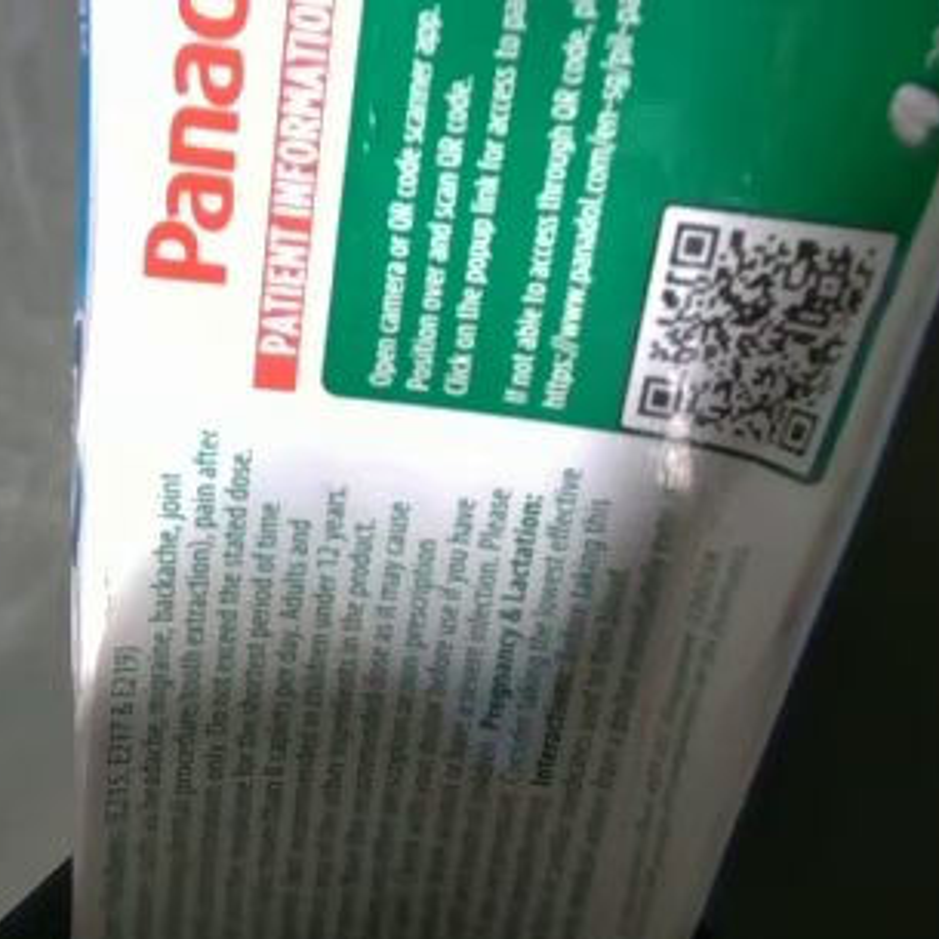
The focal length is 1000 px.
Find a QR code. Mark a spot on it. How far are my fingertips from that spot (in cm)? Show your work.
Where the fingertips would meet: at (342, 909), depth: about 9.5 cm
QR code: at (765, 287), depth: about 5.6 cm
Ahead = object depth - fingertip depth = 5.6 - 9.5 = -3.9 cm
Right of the fingertips: about 2.4 cm
Down from the fingertips: about -4.9 cm
Total distance = sqrt(ahead^2 + right^2 + down^2) = sqrt((-3.9)^2 + 2.4^2 + (-4.9)^2) = 6.7 cm
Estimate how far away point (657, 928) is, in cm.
6.8
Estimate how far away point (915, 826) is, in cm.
10.0
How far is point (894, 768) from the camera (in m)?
0.098
